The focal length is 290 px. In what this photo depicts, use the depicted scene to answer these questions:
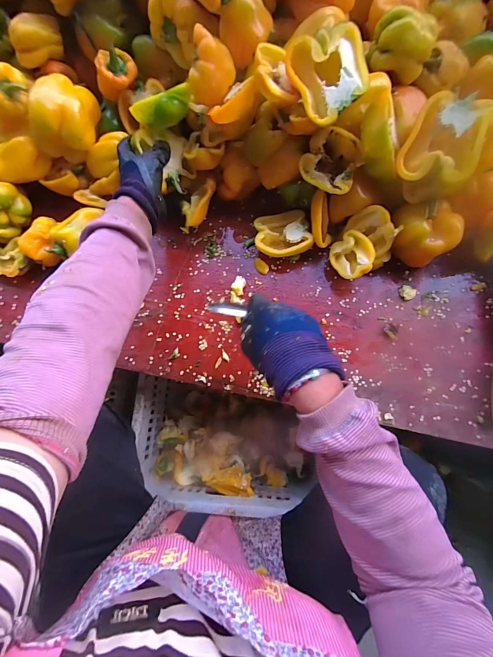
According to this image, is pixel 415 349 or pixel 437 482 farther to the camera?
pixel 415 349

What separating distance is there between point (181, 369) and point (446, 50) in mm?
607

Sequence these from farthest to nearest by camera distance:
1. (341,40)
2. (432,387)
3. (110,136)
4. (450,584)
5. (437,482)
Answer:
(110,136) > (432,387) > (341,40) > (437,482) > (450,584)

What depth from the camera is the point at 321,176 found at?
0.427 meters

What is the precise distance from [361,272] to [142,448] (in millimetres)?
485

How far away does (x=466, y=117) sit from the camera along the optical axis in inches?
14.49

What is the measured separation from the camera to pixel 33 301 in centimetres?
27.9

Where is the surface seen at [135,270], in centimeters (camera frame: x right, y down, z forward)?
(-14.0, -7.3, 36.5)

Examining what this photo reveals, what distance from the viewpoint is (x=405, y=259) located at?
468mm

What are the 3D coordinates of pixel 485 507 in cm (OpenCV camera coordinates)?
(62.7, 47.0, 75.7)

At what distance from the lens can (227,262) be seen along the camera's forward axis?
0.507 metres

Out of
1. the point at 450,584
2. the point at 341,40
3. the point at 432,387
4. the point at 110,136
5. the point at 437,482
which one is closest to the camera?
the point at 450,584

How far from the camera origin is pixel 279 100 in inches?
15.63

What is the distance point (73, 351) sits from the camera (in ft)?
0.840

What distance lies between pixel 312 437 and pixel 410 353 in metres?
0.271

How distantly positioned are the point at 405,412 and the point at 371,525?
21.7 centimetres

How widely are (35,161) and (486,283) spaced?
787mm

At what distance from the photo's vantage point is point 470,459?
0.784 meters

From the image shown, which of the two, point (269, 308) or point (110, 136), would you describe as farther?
point (110, 136)

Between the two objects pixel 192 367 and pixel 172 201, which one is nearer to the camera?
pixel 192 367

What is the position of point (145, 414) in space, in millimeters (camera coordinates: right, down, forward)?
(-186, 159, 533)

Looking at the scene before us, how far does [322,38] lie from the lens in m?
0.367

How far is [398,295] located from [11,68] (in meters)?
0.719
